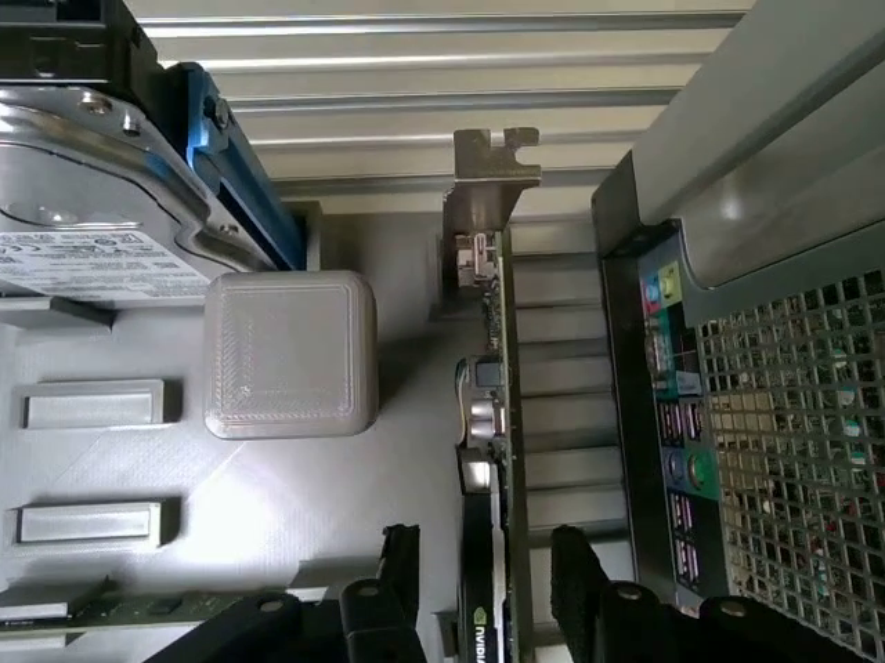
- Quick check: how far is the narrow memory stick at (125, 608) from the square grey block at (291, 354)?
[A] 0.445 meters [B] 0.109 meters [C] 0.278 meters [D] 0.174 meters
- D
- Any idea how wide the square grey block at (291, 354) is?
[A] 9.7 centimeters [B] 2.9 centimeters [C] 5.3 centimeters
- B
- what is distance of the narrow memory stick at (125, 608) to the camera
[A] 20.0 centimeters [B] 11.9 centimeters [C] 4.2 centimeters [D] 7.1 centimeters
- A
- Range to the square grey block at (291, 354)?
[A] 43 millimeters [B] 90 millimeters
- B
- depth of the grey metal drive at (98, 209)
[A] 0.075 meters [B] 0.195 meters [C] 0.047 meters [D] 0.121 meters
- D
